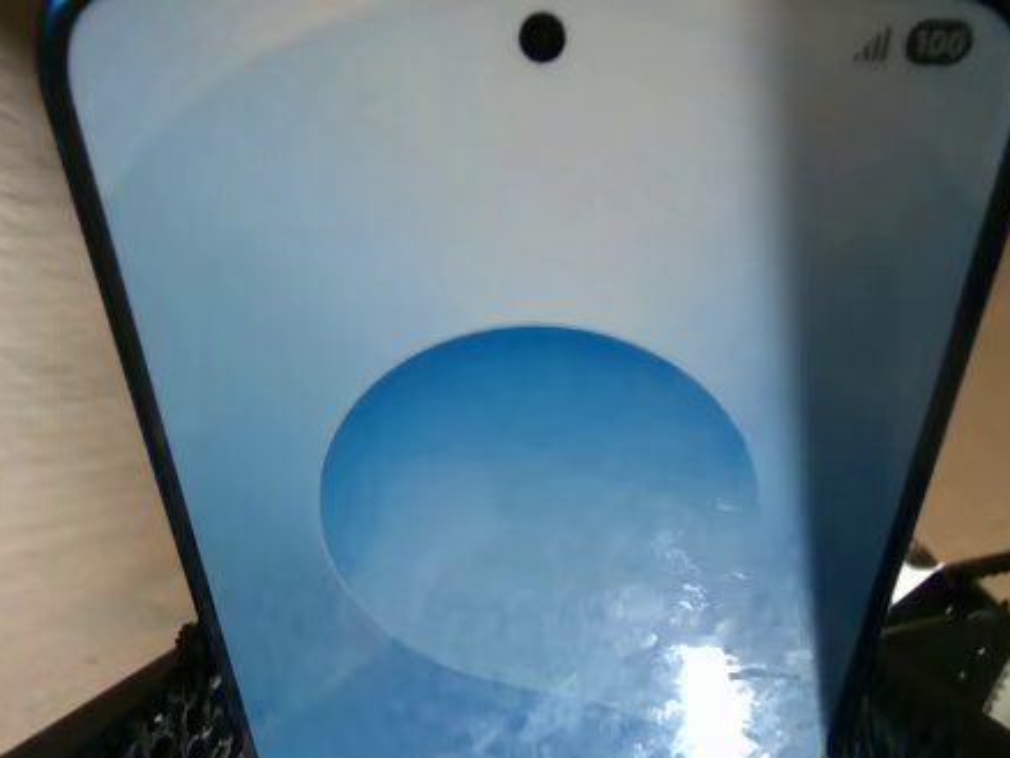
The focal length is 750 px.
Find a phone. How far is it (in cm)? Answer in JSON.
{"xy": [547, 254], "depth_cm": 6.1}
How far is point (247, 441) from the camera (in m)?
0.068
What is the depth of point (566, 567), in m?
0.074
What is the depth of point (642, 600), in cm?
7.5
